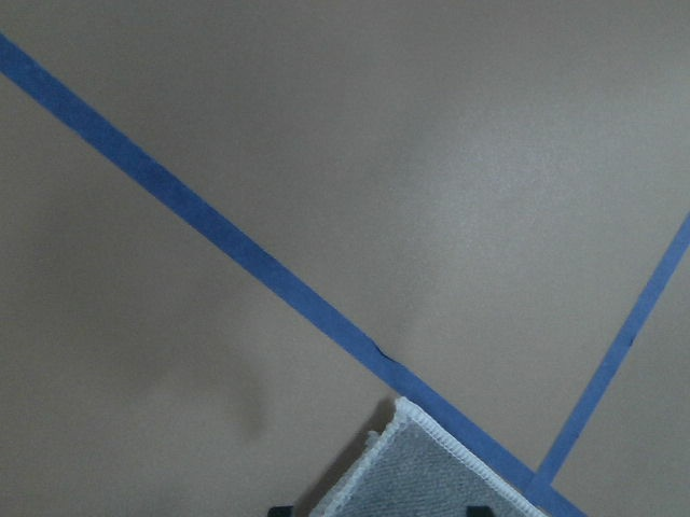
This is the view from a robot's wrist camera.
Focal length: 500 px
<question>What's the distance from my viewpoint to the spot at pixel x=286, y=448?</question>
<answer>It's about 0.192 metres away.</answer>
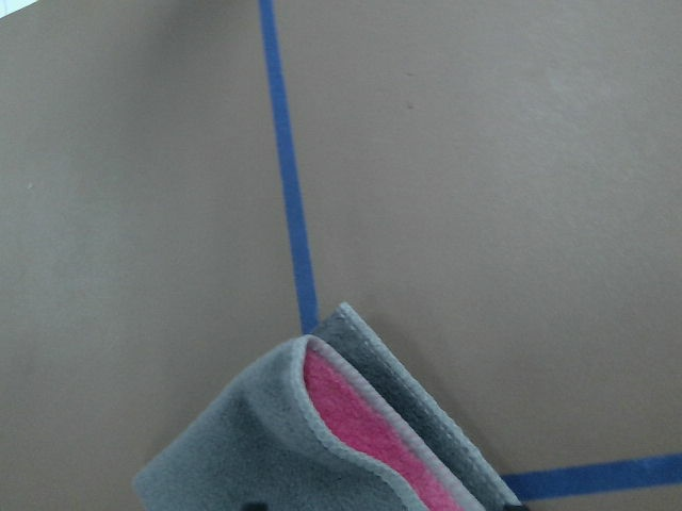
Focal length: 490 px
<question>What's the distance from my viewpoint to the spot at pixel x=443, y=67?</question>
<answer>It's about 0.288 metres away.</answer>
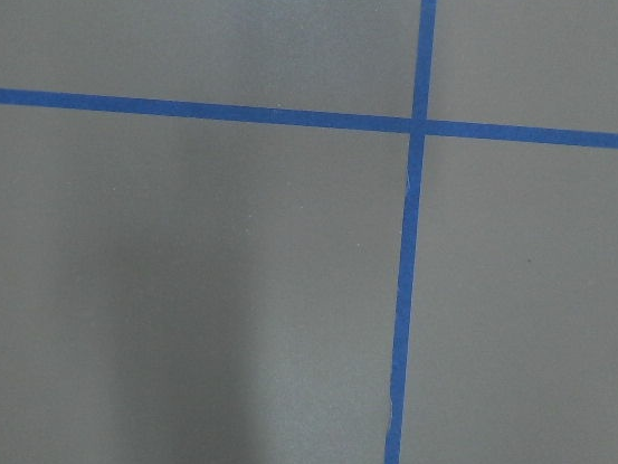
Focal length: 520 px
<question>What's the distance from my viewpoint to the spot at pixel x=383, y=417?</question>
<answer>It's about 0.354 metres away.</answer>
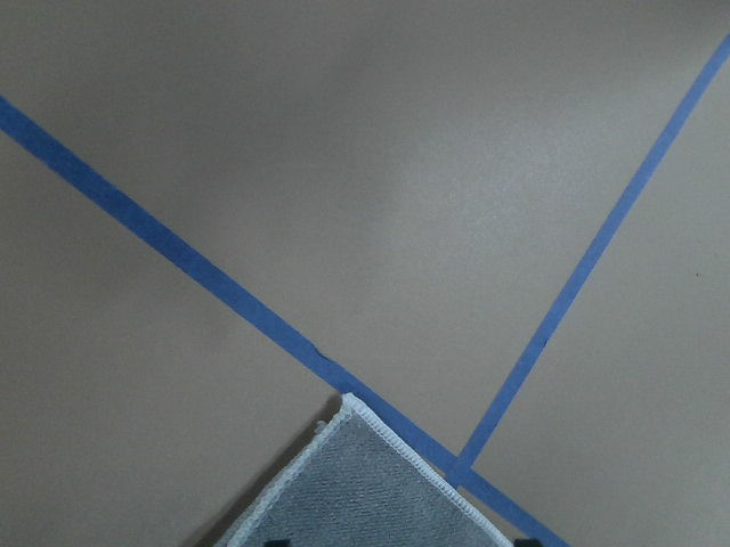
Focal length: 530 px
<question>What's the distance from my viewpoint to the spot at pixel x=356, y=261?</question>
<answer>It's about 0.254 metres away.</answer>
